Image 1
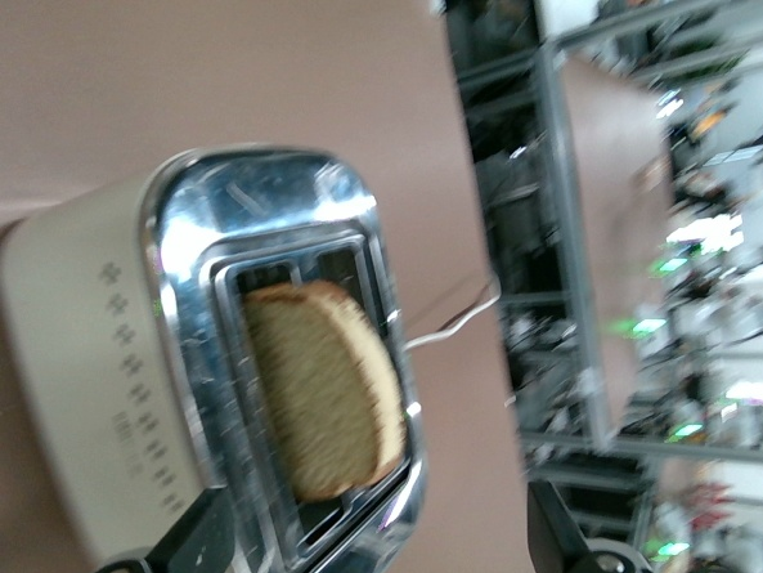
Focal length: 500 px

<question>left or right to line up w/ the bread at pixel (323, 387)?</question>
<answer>left</answer>
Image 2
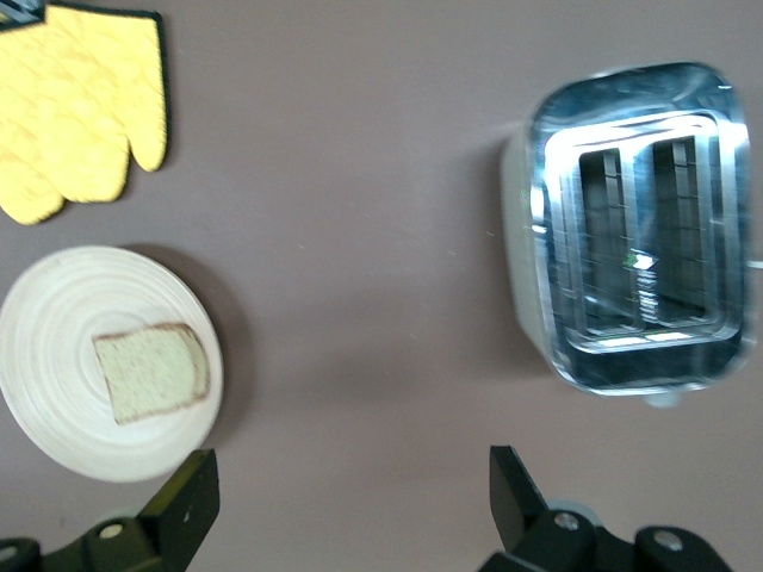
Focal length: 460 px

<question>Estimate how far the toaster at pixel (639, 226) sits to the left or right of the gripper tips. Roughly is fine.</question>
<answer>20 centimetres to the right</answer>
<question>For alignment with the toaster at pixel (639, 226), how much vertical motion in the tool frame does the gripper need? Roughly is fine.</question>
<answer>8 centimetres up</answer>
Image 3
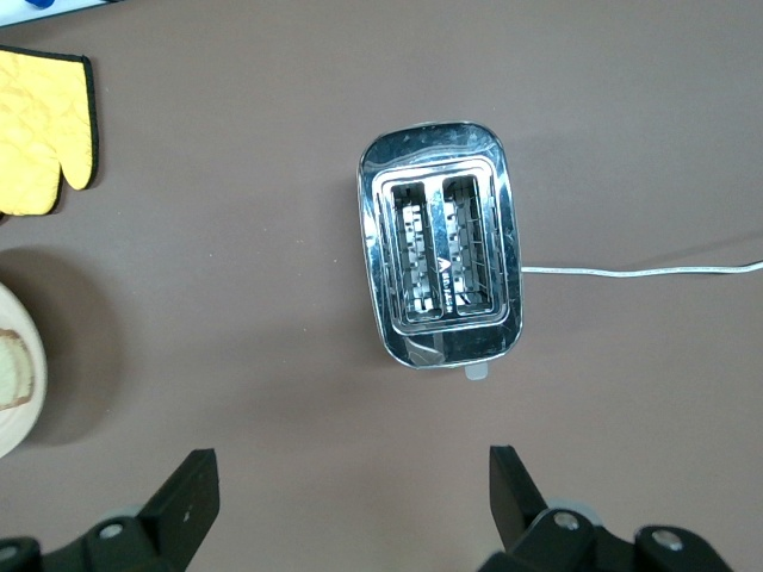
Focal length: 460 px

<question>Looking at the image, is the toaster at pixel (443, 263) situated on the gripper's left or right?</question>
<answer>right</answer>
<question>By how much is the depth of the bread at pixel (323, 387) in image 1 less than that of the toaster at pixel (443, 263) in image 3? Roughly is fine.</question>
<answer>24 centimetres</answer>
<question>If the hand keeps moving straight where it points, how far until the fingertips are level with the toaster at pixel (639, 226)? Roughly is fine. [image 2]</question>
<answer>19 centimetres</answer>
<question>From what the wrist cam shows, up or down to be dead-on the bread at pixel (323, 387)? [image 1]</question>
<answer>up</answer>
